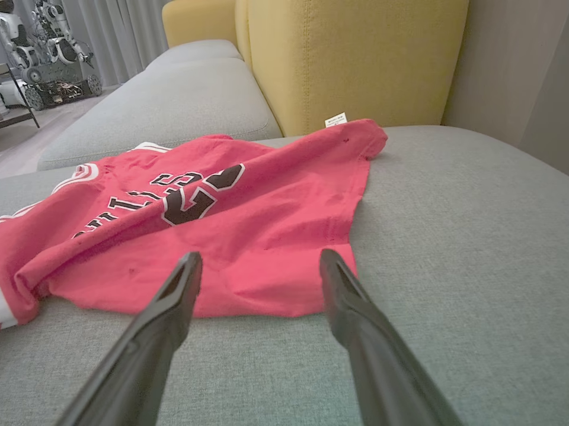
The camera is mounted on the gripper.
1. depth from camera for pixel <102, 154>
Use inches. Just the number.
23.3
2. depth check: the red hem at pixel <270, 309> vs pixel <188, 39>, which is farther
pixel <188, 39>
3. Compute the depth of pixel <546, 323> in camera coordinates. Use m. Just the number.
0.188
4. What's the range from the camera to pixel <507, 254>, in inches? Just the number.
9.3
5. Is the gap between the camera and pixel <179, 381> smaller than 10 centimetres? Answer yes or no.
no
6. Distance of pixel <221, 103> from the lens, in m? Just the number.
0.731
